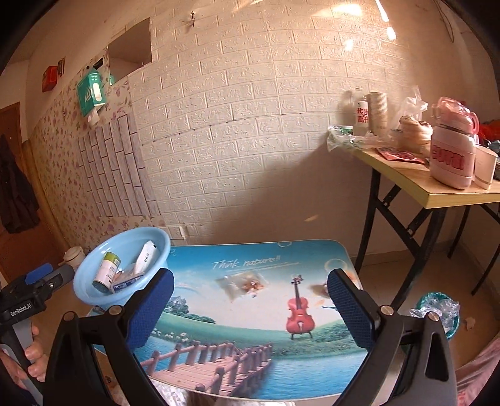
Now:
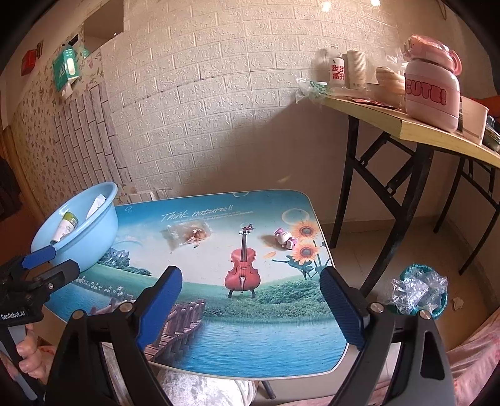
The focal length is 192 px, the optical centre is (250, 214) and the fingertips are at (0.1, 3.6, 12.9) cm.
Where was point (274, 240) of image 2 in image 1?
[321, 289]
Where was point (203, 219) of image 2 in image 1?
[256, 270]
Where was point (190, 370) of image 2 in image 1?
[264, 398]
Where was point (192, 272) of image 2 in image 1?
[255, 320]
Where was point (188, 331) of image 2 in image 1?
[261, 369]
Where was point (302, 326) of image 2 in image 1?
[349, 356]
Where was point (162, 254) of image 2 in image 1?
[222, 303]
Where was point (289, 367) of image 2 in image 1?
[341, 386]
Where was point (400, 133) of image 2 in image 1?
[427, 204]
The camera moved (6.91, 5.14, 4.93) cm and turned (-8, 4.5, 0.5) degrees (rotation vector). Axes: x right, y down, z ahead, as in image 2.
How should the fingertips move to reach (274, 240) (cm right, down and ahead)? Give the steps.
Match in image 1: (321, 289)
Lens distortion: too large to triangulate
Depth by eye ~ 29.1 cm
Right of the camera = (x - centre x) * depth / focal length = (274 - 250) * 29.1 / 192 = 3.6 cm
Down from the camera = (y - centre y) * depth / focal length = (240 - 214) * 29.1 / 192 = 3.9 cm
Offset = (right, down, depth) - fingertips = (3.6, 3.9, 29.1) - (0.1, 3.6, 12.9) = (3.5, 0.3, 16.2) cm
Between the fingers? no
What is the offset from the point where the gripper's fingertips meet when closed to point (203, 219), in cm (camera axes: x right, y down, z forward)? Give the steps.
Match in image 1: (256, 270)
Lens distortion: small
Without the rotation = (256, 270) rotated by (8, -4.5, -0.5) degrees = (241, 242)
Disparity in x = 241 - 203 = 38 px
Pixels from centre = 241 - 250 = -9 px
Depth = (focal length * move right - pixels from centre * move ahead) / disparity = (192 * 6.91 - (-9) * 4.93) / 38 = (1326.72 - (-44.37)) / 38 = 1371.09 / 38 = 36.1 cm
Right of the camera ~ -9.0 cm
Down from the camera ~ 1.0 cm
Offset = (right, down, depth) - fingertips = (-9.0, 1.0, 36.1) - (0.1, 3.6, 12.9) = (-9.1, -2.6, 23.2) cm
Between the fingers? no
